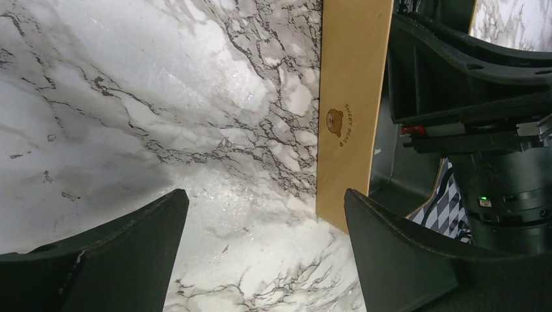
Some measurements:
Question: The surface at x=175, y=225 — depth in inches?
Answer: 5.1 inches.

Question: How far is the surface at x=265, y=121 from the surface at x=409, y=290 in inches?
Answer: 5.2 inches.

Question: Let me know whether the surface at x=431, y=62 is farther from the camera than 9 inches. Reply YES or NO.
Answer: NO.

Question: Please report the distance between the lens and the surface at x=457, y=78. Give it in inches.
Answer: 7.0 inches.

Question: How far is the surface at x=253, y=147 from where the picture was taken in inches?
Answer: 7.3 inches.

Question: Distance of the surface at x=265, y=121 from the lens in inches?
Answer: 7.3 inches.

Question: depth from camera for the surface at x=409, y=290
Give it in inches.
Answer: 3.0 inches.

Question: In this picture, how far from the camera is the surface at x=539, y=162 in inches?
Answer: 6.6 inches.

